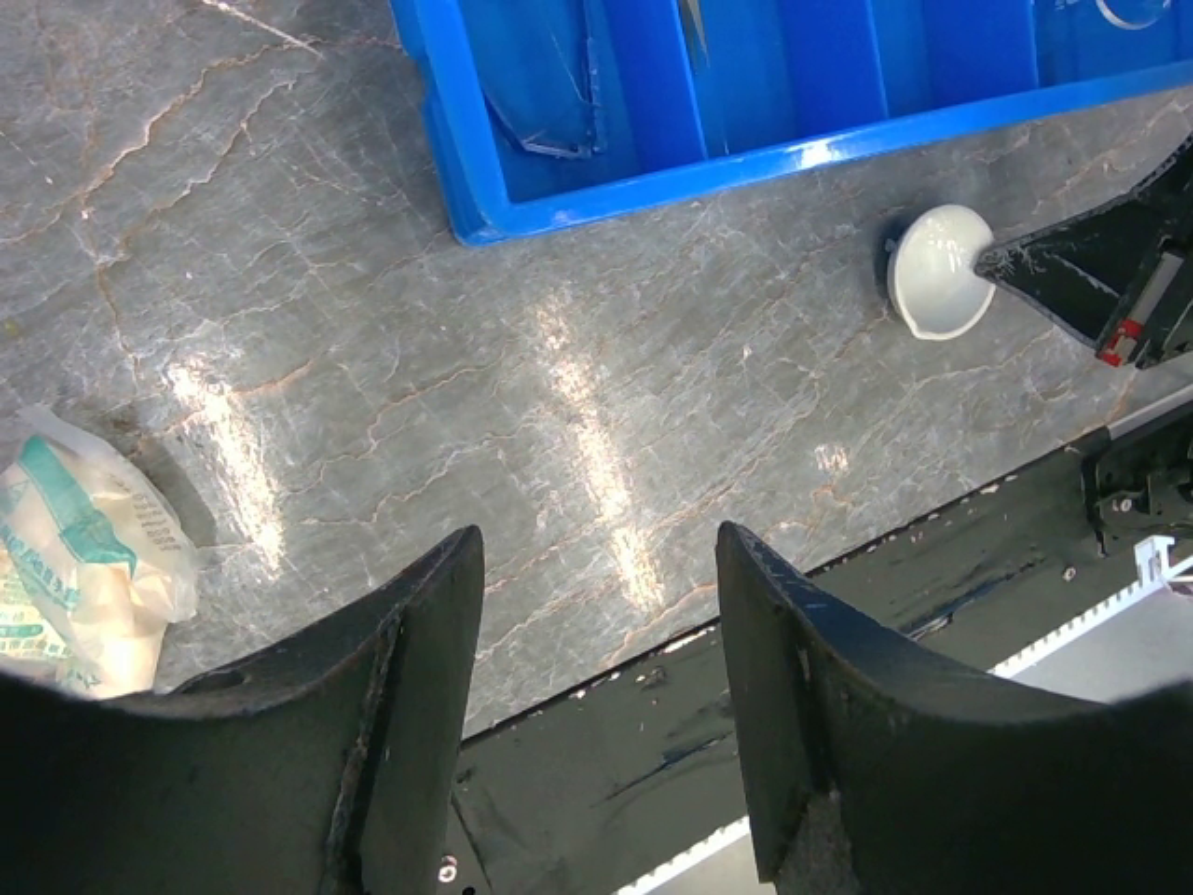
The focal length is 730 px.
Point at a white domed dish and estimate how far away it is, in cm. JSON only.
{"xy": [938, 293], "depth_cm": 37.0}
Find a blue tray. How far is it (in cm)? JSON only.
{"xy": [573, 112], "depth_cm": 30.4}
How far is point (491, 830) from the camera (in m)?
0.347
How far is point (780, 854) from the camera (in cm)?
9.5
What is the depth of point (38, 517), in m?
0.235
